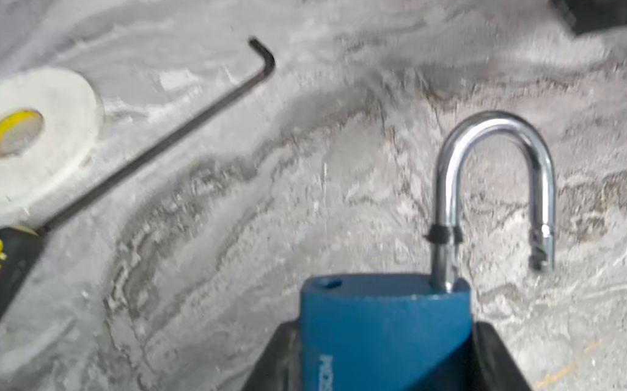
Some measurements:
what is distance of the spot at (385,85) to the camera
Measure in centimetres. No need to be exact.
About 32 cm from the camera.
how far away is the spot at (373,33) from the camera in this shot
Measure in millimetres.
347 mm from the camera.
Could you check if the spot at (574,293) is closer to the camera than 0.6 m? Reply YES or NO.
YES
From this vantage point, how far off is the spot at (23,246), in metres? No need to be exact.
It's 0.30 m away.
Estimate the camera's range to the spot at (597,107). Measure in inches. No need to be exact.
Close to 11 in.
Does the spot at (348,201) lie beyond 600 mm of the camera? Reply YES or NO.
NO
